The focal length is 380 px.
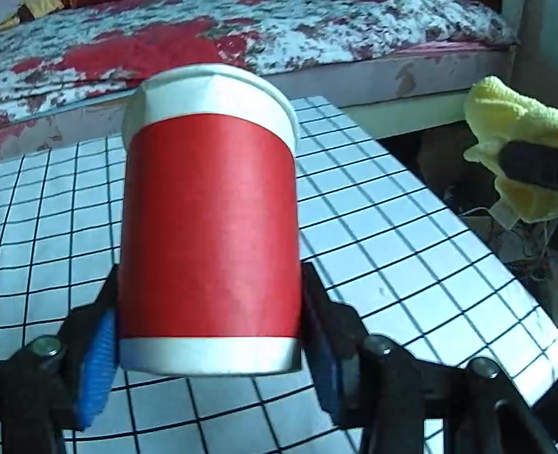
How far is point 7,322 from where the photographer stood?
274 mm

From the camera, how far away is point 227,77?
100 millimetres

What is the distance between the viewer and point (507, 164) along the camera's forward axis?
0.518ft

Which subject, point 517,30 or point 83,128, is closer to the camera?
point 83,128

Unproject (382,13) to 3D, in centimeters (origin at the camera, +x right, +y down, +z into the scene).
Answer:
(23.9, -43.8, 70.0)

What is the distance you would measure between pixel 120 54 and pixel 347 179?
0.43m

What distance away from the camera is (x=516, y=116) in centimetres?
16.4

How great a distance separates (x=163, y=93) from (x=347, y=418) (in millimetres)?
94

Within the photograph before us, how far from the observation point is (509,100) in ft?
0.56

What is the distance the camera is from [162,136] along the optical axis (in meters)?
0.09

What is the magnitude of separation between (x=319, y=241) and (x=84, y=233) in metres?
0.24

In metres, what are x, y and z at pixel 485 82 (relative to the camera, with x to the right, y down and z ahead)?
(0.123, -0.076, 0.184)

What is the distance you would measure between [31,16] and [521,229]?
5.465 ft

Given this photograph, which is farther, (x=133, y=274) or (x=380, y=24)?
(x=380, y=24)

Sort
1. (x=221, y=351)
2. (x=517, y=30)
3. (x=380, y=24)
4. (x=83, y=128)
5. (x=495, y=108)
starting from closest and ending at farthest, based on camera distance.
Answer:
(x=221, y=351)
(x=495, y=108)
(x=83, y=128)
(x=380, y=24)
(x=517, y=30)

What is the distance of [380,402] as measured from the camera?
6.6 centimetres

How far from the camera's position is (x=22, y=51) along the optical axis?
2.017ft

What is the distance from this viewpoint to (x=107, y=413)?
232 millimetres

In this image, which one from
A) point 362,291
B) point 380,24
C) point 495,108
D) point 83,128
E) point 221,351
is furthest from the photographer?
point 380,24

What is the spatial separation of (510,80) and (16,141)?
4.004 ft

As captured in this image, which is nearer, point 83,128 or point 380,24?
point 83,128

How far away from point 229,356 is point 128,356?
0.03m

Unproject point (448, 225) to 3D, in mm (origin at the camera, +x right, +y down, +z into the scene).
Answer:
(180, 3, 376)
